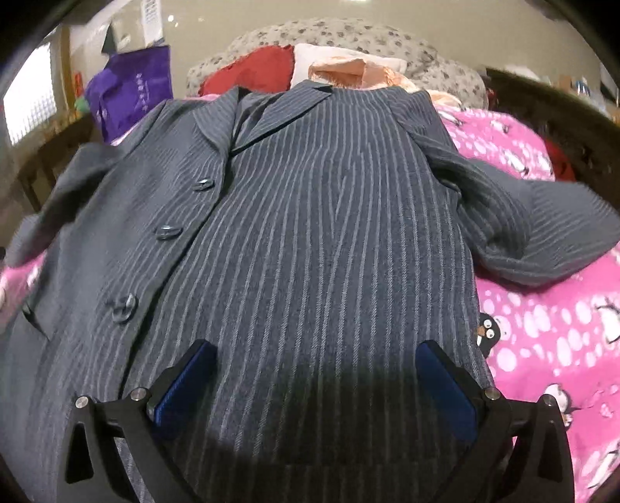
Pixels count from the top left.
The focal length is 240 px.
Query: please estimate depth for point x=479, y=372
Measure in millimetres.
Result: approx. 84 mm
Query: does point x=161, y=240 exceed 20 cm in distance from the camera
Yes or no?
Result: no
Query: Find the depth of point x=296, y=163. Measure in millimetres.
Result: approx. 197 mm
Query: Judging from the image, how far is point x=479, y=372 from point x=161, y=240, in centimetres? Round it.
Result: approx. 21 cm
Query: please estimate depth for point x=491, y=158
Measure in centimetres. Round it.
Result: approx. 22 cm
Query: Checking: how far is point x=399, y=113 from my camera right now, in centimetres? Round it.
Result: approx. 19 cm
